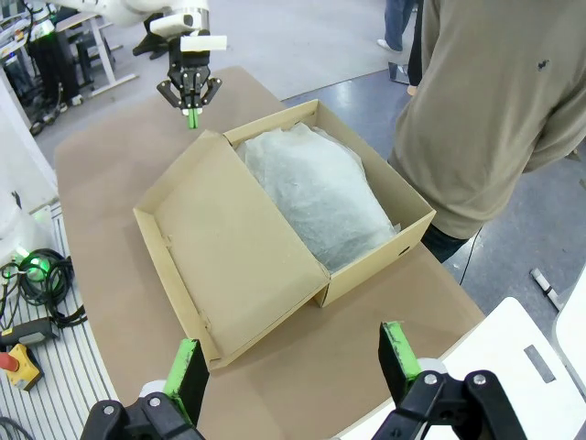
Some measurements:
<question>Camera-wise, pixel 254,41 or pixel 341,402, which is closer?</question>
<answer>Pixel 341,402 is closest.</answer>
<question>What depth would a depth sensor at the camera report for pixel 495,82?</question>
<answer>It's roughly 36.3 centimetres from the lens.</answer>
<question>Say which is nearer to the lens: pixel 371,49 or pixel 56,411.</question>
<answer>The closer one is pixel 56,411.</answer>
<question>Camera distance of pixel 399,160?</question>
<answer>Close to 62.6 centimetres.</answer>
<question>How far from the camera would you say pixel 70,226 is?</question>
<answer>The depth is 65.9 centimetres.</answer>
